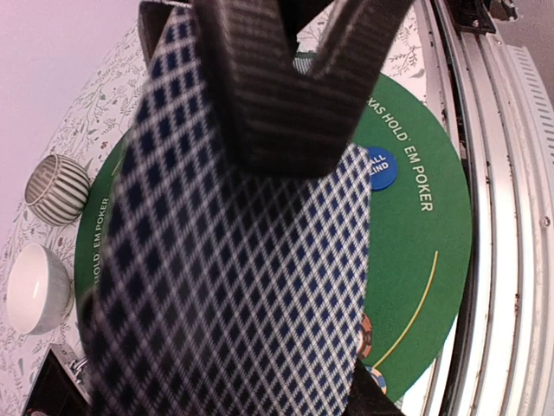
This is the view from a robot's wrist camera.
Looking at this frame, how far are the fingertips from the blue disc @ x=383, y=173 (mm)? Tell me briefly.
That's about 216 mm.
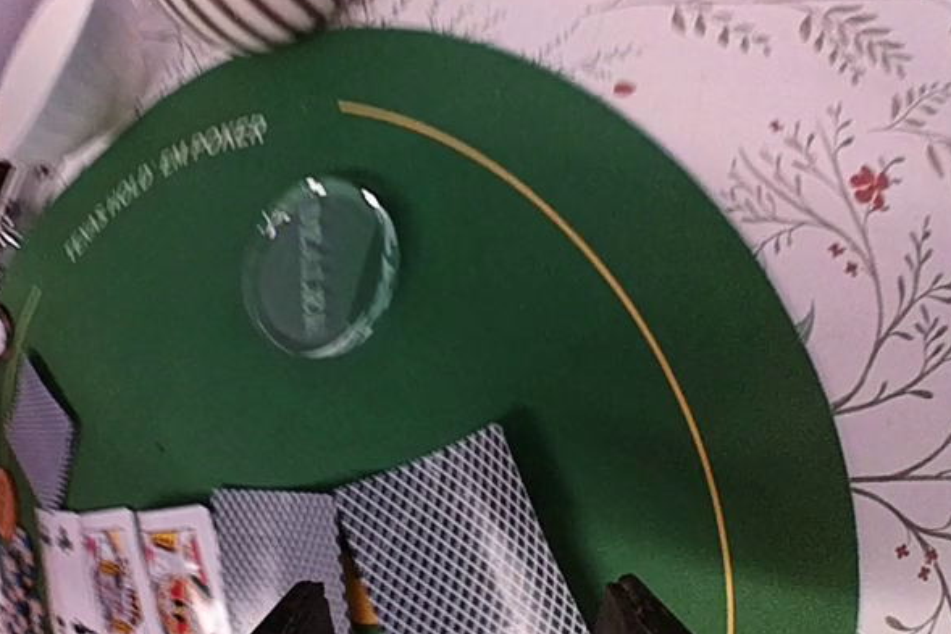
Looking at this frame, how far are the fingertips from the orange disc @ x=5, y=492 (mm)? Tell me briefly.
That's about 359 mm.
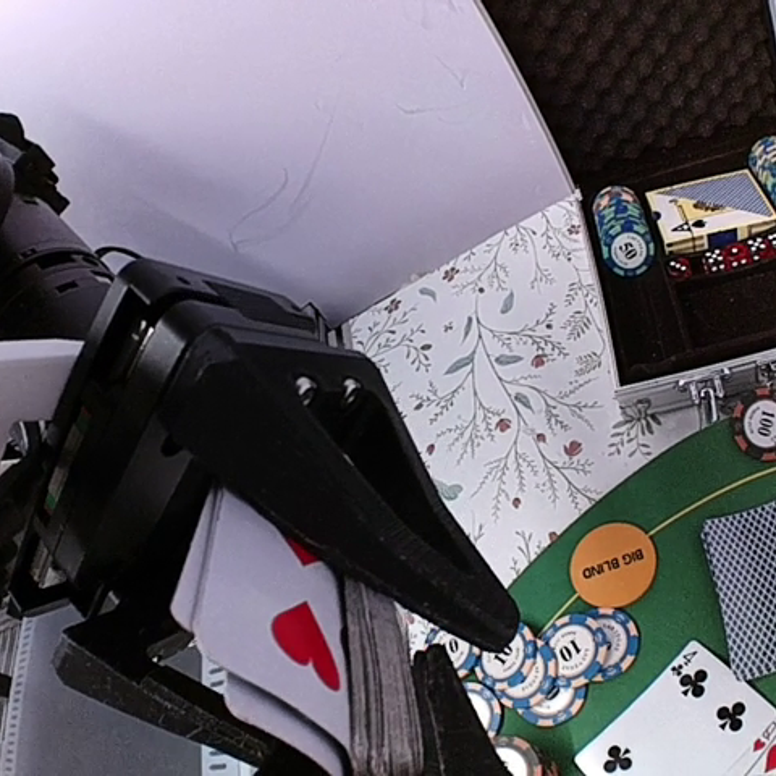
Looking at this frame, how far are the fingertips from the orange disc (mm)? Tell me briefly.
That's about 222 mm.
